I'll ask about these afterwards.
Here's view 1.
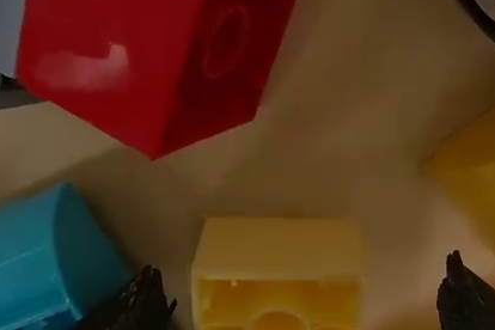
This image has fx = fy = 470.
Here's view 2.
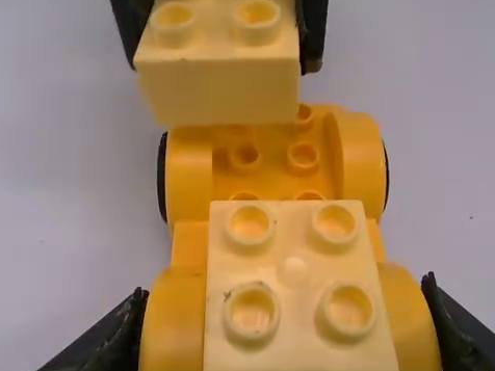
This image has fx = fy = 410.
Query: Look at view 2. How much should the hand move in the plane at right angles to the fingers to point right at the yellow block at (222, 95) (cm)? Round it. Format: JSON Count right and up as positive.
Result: {"right_cm": -1, "up_cm": 5}
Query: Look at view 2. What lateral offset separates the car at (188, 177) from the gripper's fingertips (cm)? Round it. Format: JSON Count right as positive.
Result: {"right_cm": -2}
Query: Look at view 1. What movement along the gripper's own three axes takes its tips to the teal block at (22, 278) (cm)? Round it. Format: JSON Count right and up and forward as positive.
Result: {"right_cm": -5, "up_cm": 1, "forward_cm": 0}
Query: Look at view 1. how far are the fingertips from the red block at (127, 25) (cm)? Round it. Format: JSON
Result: {"answer_cm": 6}
